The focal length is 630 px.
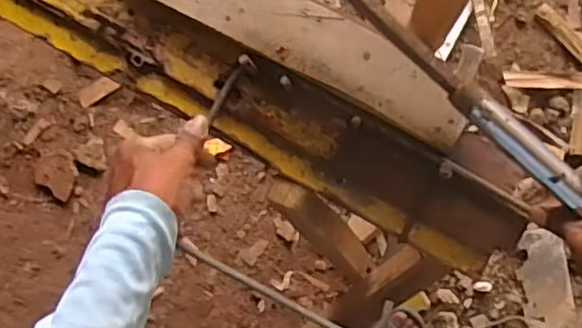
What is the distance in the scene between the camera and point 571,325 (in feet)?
4.111

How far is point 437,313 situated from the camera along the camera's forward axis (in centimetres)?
129.2

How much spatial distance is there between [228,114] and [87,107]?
2.985ft

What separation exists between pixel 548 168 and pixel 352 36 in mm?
191

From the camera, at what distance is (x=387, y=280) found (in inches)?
34.45

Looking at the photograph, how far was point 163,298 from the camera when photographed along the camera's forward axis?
1.355m

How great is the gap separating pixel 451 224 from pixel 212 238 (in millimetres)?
886

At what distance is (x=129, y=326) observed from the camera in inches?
17.03

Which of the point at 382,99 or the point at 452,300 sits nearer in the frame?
the point at 382,99

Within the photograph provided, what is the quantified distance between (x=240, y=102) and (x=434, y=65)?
0.178 m

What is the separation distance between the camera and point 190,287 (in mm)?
1348

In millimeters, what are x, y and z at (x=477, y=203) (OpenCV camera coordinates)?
(159, 34, 533)

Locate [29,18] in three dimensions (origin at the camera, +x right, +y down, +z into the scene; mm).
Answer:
(-243, -136, 595)

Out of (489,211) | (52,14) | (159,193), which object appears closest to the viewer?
(159,193)

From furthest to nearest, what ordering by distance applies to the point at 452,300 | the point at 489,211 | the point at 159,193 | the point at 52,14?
1. the point at 452,300
2. the point at 52,14
3. the point at 489,211
4. the point at 159,193

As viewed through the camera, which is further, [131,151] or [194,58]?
[194,58]

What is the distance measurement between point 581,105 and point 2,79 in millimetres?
1227

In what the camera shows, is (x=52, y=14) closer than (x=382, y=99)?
No

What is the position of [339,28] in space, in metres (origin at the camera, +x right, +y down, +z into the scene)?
(0.042, -0.116, 0.533)

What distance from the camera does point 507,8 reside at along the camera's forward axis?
1321 mm

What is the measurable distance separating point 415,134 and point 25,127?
3.619 ft

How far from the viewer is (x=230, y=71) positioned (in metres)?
0.560

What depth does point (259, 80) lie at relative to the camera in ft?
1.846
